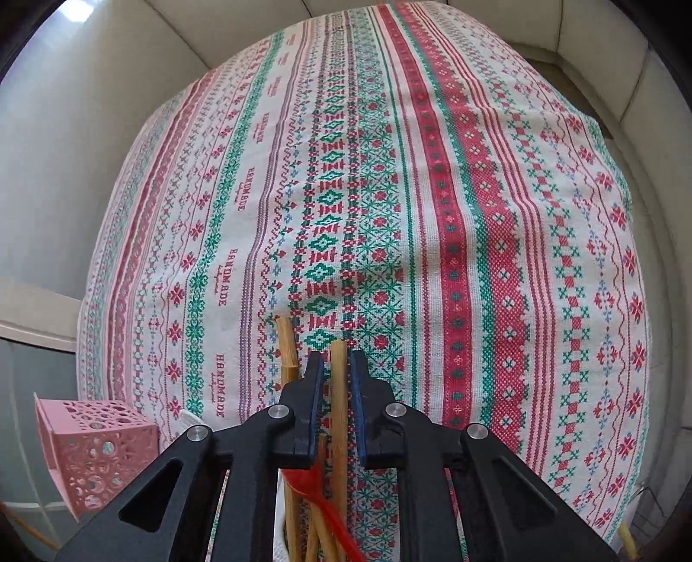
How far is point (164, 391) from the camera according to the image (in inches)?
6.35

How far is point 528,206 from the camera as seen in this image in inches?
4.42

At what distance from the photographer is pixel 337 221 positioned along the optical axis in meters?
0.151

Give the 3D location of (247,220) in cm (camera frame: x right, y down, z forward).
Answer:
(-6.3, -5.0, 17.3)

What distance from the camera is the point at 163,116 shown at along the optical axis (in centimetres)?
30.0

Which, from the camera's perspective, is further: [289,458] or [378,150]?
[378,150]

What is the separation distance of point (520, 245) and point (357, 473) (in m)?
0.144

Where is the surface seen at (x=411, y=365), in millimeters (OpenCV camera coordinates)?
(35, 35, 119)

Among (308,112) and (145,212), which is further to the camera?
(145,212)

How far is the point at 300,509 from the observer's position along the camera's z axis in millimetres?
114

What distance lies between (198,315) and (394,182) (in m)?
0.153

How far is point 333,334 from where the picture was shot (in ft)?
0.437

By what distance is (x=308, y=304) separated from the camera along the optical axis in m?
0.140

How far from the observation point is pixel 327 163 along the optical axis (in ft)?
0.540

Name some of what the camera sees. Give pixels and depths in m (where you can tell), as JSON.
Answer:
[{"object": "red spoon", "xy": [322, 502], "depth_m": 0.106}, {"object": "pink basket", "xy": [93, 441]}]

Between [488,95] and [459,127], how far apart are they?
52 mm

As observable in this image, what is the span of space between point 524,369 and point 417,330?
0.194 feet

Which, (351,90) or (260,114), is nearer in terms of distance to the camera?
(351,90)
